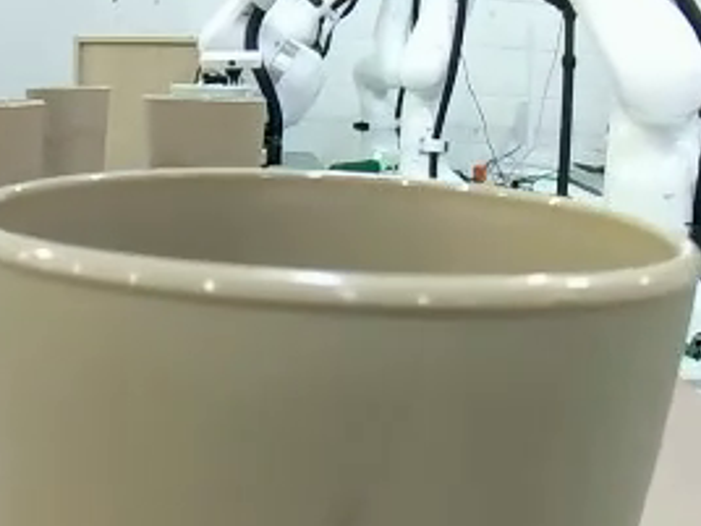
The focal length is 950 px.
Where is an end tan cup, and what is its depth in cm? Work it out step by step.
Pixel: (189, 129)
Edges: (146, 130), (261, 133)
Size in pixels = sqrt((261 - 146)^2 + (133 - 130)^2) = 115 px
Real size ≈ 7.9 cm
Distance = focal length * real size / size in pixels = 950 * 7.9 / 115 = 65.3 cm
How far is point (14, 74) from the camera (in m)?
3.543
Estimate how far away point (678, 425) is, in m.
0.494
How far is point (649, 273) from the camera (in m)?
0.068
